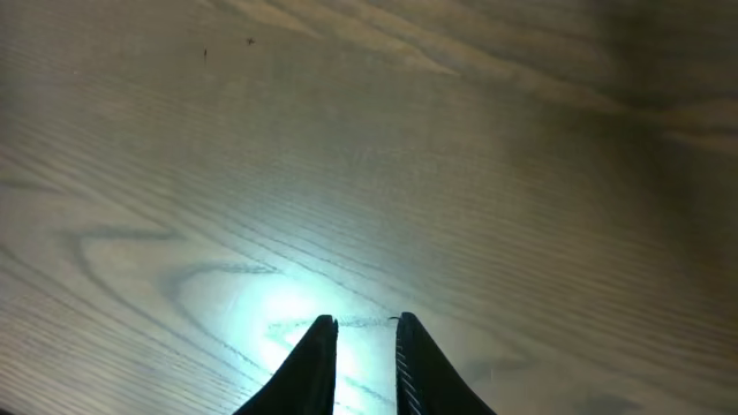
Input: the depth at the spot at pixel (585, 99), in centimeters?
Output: 25.6
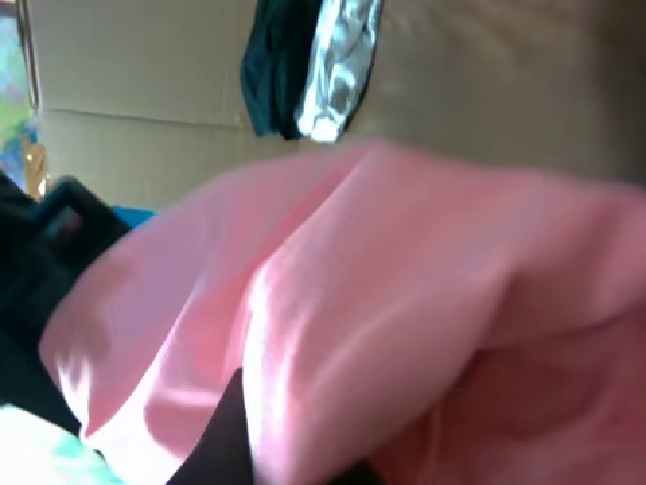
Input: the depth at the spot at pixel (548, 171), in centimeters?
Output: 20.7
